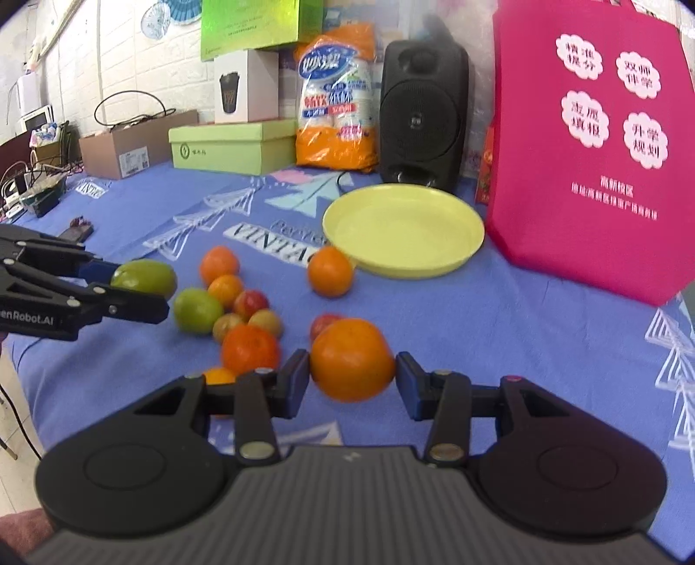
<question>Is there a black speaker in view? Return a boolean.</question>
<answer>true</answer>
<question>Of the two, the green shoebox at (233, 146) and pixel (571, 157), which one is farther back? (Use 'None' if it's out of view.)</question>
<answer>The green shoebox at (233, 146) is deeper.</answer>
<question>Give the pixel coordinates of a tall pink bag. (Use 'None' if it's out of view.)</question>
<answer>(595, 144)</answer>
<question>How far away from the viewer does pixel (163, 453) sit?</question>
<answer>Approximately 49 mm.</answer>
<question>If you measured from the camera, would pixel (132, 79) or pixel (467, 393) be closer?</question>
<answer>It's pixel (467, 393).</answer>
